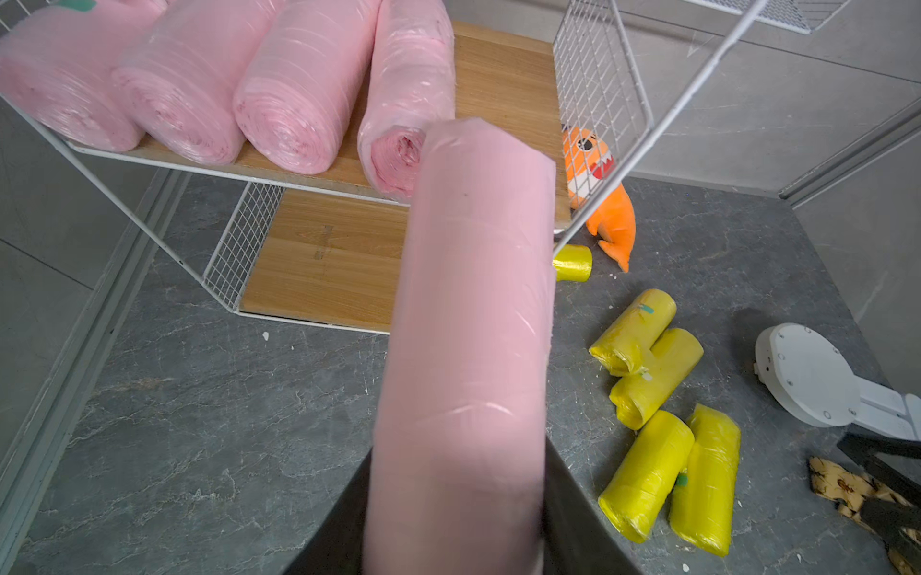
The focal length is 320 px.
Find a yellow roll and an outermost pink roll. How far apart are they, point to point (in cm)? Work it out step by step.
Yellow roll: at (631, 500), depth ≈ 33.5 cm
Outermost pink roll: at (455, 494), depth ≈ 6.3 cm
Offset across the image ≈ 25.4 cm
Depth offset = 33.5 - 6.3 = 27.2 cm
Straight-line distance = √(offset across the image² + depth offset²) = √(25.4² + 27.2²) = 37.2 cm
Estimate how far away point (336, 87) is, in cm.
17.5
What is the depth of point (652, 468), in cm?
35.2
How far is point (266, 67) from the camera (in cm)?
15.6
